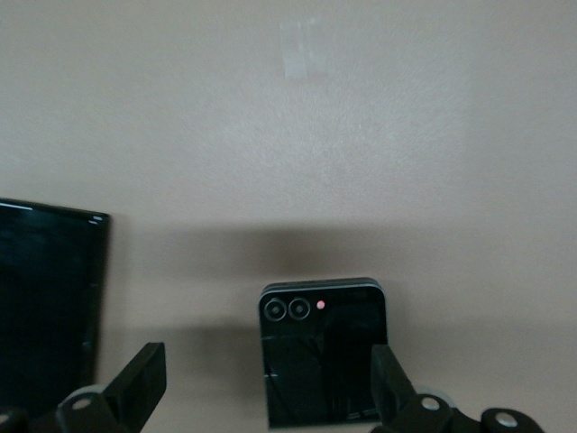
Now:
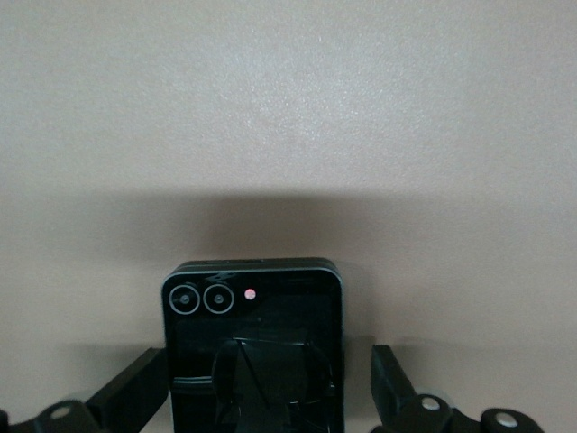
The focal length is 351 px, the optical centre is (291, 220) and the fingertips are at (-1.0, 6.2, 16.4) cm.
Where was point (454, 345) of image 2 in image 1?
[470, 338]
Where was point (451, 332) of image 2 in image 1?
[466, 328]
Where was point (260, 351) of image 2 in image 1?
[329, 347]
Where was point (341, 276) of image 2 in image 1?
[384, 290]
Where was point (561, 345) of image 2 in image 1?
[553, 336]
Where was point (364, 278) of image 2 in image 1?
[400, 290]
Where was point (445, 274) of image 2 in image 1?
[459, 286]
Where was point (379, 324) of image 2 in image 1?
[412, 324]
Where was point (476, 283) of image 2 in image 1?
[483, 292]
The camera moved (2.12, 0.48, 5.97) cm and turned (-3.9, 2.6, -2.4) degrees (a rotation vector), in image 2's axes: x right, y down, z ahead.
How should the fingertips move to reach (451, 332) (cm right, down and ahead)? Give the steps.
Match in image 1: (466, 328)
Lens distortion: small
Corrected for the turn = (466, 328) rotated by (3.9, -2.6, 2.4) degrees = (440, 307)
Disparity in y = 307 − 332 = -25 px
Pixels from centre = 307 − 220 = 87 px
Depth = (focal length × move down − pixels from centre × move ahead) ÷ disparity = (351 × 0.48 − 87 × 5.97) ÷ (-25) = (168.48 − 519.39) ÷ (-25) = -350.91 ÷ (-25) = 14.0 cm
Right of the camera = (x − centre x) × depth ÷ focal length = (451 − 291) × 14.0 ÷ 351 = 6.4 cm
Down from the camera = (y − centre y) × depth ÷ focal length = (332 − 220) × 14.0 ÷ 351 = 4.5 cm
From the fingertips = (right, down, depth) − fingertips = (6.4, 4.5, 14.0) − (-1.0, 6.2, 16.4) = (7.4, -1.7, -2.4) cm
Between the fingers? no
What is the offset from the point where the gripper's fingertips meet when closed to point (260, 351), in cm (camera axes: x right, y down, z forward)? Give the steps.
Match in image 1: (329, 347)
Lens distortion: small
Corrected for the turn = (329, 347) rotated by (3.9, -2.6, 2.4) degrees = (308, 321)
Disparity in x = 308 − 260 = 48 px
Pixels from centre = 308 − 291 = 17 px
Depth = (focal length × move right − pixels from centre × move ahead) ÷ disparity = (351 × 2.12 − 17 × 5.97) ÷ 48 = (744.12 − 101.49) ÷ 48 = 642.63 ÷ 48 = 13.4 cm
Right of the camera = (x − centre x) × depth ÷ focal length = (260 − 291) × 13.4 ÷ 351 = -1.2 cm
Down from the camera = (y − centre y) × depth ÷ focal length = (351 − 220) × 13.4 ÷ 351 = 5.0 cm
From the fingertips = (right, down, depth) − fingertips = (-1.2, 5.0, 13.4) − (-1.0, 6.2, 16.4) = (-0.2, -1.2, -3.0) cm
Between the fingers? maybe
